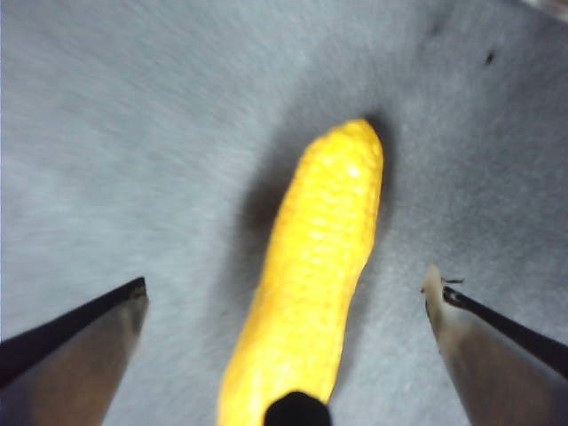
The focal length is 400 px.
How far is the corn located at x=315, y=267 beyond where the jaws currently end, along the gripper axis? 0.008 m forward.
